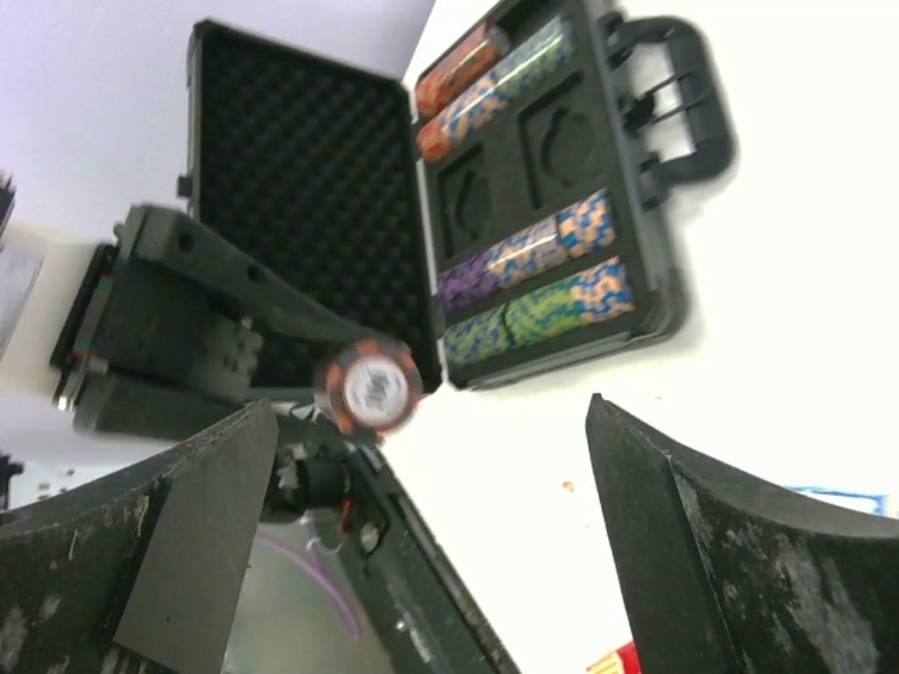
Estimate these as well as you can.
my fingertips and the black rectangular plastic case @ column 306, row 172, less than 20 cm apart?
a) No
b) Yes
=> a
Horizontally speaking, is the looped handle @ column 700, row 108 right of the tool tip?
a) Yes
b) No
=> a
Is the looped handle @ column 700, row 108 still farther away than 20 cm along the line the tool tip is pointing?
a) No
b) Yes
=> b
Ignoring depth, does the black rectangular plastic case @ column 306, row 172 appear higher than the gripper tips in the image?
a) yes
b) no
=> a
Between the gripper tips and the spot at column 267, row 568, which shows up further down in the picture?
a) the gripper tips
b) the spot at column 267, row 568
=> b
